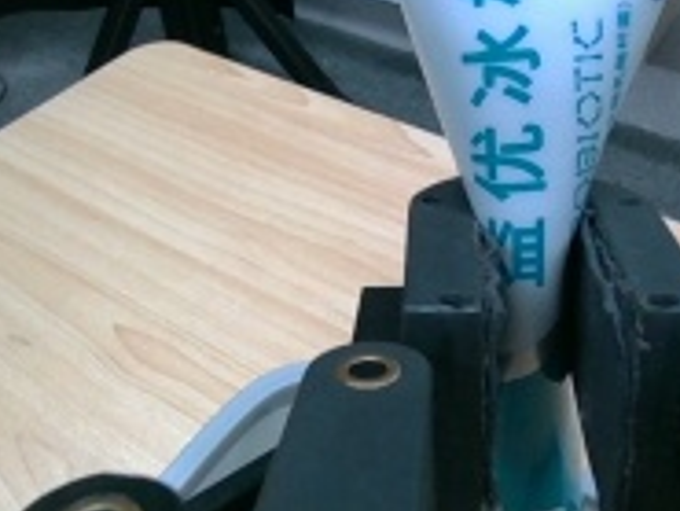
Q: Camera-wise, point x=542, y=288 or the grey bin at x=233, y=439, which is closer?
A: Point x=542, y=288 is nearer the lens.
Q: How far is point x=545, y=292 from where the picture was taken?
A: I'd estimate 3.6 inches.
Q: In three-dimensional space, how far apart are the grey bin at x=233, y=439 and point x=365, y=71?
A: ~55.3 inches
Q: which one closer to camera, point x=215, y=314 or point x=240, y=34?
A: Point x=215, y=314 is closest.
Q: Tell me the distance from the camera to point x=281, y=56.
A: It's about 55.1 inches away.
Q: Kindly provide the distance between point x=215, y=314 and point x=281, y=56.
A: Straight line: 43.8 inches.
